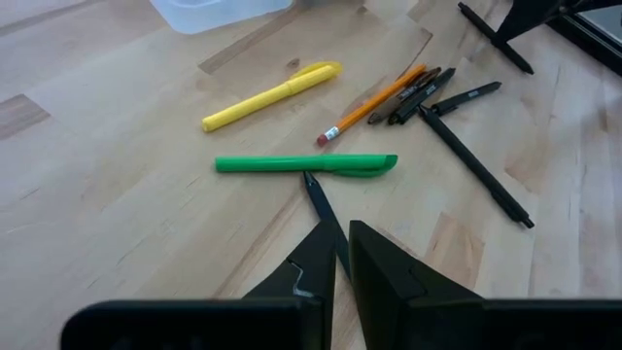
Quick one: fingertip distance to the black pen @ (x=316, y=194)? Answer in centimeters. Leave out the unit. 10.3
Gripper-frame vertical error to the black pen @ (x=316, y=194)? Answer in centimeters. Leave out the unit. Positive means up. -2.6
